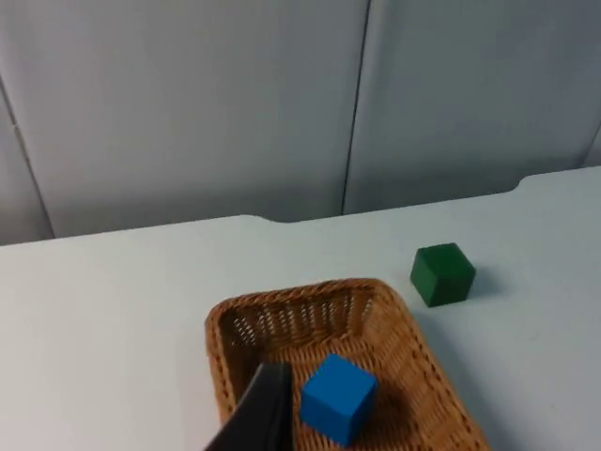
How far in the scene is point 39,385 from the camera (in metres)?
0.568

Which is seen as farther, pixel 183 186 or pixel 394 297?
pixel 183 186

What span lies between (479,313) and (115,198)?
19.27 inches

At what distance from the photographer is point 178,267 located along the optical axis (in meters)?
0.702

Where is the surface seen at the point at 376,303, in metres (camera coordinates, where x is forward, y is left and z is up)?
(0.605, -0.076, -0.070)

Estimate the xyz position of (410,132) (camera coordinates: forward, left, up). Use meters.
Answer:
(0.814, -0.151, 0.146)

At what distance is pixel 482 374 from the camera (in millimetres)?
606

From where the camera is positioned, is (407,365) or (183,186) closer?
(407,365)

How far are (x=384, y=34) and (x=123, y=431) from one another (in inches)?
20.64

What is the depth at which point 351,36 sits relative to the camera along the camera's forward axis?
69.4cm

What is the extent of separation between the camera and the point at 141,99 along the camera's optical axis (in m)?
0.689

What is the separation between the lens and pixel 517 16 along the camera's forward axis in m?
0.730

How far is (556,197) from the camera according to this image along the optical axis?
0.853m

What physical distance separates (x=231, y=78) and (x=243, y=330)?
0.307m

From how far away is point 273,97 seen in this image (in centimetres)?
72.6

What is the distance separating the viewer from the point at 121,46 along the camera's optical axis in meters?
0.641

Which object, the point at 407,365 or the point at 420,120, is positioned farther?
the point at 420,120

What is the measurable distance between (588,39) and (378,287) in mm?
475

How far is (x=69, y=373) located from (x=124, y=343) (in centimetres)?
6.0

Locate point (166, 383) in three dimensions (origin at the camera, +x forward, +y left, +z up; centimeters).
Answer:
(57.8, 13.7, -14.7)

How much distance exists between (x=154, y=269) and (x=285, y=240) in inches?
6.62
